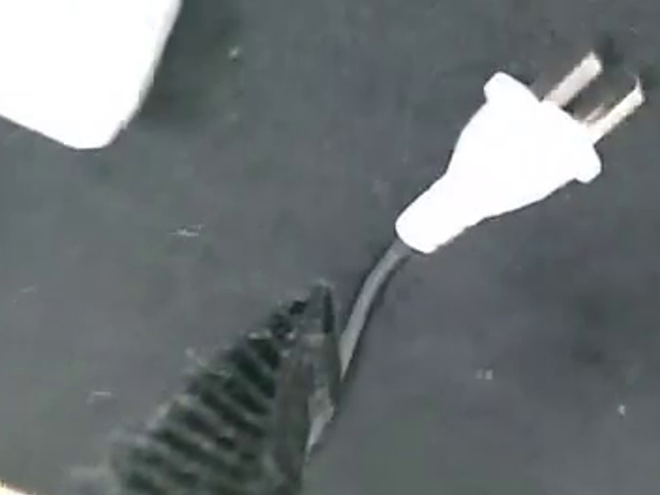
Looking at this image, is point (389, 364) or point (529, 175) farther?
point (389, 364)

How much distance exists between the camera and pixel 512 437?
0.634 ft

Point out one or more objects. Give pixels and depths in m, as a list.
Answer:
- white plug (520, 149): 0.154 m

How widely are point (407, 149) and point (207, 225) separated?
1.71 inches

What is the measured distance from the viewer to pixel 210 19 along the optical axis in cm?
15.3

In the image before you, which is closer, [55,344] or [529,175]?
[529,175]

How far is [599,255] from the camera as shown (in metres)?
0.170

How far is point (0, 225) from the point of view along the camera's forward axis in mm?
178

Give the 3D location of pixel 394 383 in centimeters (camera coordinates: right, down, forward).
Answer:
(1.4, 3.0, 18.8)

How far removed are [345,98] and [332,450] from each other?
0.278 feet

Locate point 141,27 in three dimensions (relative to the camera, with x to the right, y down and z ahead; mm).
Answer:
(-32, -38, 147)

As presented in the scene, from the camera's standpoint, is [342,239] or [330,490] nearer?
[342,239]

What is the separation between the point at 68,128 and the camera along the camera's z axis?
154 mm

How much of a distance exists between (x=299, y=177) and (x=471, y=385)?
61mm

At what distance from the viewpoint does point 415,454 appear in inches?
7.78

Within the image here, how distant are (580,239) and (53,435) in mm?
125

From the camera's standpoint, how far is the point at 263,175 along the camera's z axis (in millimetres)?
167

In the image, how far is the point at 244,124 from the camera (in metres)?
0.162
